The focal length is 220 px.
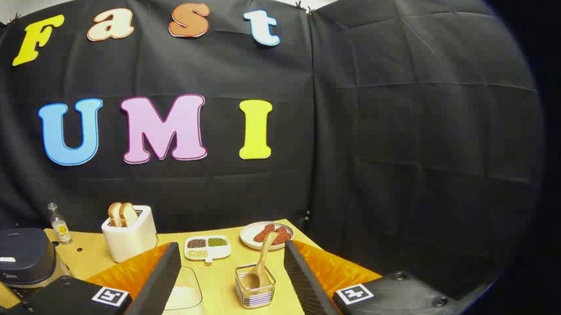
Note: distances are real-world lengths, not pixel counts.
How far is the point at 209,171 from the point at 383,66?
0.96 m

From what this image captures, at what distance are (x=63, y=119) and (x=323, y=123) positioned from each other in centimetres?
124.1

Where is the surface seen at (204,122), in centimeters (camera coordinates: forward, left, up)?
(84.0, 31.8, 17.1)

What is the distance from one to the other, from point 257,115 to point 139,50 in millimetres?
648

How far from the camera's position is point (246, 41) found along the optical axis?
0.91 metres

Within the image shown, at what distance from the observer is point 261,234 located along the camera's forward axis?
0.73m

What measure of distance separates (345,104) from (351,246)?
0.80m

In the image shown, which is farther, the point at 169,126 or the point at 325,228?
the point at 325,228

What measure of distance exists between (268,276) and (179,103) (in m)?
0.78

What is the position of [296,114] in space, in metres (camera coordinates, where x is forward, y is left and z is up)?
(1.076, -0.086, 0.250)

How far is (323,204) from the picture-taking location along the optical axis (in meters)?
1.11

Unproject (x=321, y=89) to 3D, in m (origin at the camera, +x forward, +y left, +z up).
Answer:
(1.095, -0.238, 0.411)

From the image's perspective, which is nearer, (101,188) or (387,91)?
(101,188)

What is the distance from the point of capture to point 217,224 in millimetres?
911

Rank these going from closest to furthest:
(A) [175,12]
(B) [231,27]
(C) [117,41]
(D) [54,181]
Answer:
(D) [54,181]
(C) [117,41]
(A) [175,12]
(B) [231,27]

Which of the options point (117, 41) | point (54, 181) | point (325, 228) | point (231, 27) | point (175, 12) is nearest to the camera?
point (54, 181)

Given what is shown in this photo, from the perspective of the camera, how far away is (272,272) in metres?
0.53

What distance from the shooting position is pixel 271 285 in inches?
14.81

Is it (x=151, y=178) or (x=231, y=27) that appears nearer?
(x=151, y=178)

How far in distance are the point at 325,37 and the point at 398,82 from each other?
0.54 m

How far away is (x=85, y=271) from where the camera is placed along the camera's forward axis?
33.5cm

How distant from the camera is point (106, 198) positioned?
0.64 m

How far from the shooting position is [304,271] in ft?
0.34
